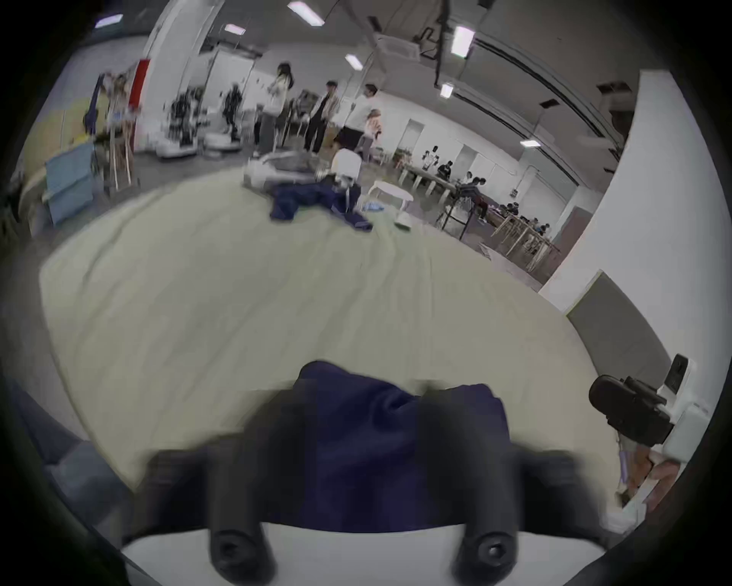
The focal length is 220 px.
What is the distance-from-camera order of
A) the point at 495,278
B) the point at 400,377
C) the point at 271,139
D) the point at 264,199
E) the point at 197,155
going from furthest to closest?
the point at 271,139 → the point at 197,155 → the point at 495,278 → the point at 264,199 → the point at 400,377

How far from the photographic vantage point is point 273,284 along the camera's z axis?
14.16 inches

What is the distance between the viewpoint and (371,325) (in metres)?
0.374

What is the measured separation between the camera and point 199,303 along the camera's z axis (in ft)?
0.893

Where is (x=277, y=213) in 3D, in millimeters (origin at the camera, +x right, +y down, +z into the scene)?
(-235, -213, 518)

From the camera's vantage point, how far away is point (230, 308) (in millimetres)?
291

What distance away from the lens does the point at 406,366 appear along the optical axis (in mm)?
336

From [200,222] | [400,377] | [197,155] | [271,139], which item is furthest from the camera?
[271,139]

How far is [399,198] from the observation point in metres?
1.331

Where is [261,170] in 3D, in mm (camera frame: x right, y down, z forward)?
(-342, -402, 581)

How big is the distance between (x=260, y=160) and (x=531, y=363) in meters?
1.063

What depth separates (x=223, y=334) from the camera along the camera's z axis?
25.8 centimetres

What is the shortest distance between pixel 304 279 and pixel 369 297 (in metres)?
0.131

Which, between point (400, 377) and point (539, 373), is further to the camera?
point (539, 373)

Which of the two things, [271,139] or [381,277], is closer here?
[381,277]

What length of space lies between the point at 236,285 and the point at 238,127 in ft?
12.575

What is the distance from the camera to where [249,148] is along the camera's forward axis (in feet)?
9.598

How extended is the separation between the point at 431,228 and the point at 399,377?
0.837 m

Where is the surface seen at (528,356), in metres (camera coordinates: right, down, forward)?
(0.459, 0.177, 0.490)

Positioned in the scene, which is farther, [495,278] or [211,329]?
[495,278]

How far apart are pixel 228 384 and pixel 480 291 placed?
27.96 inches

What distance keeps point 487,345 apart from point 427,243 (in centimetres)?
45.7

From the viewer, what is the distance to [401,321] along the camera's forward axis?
1.350ft
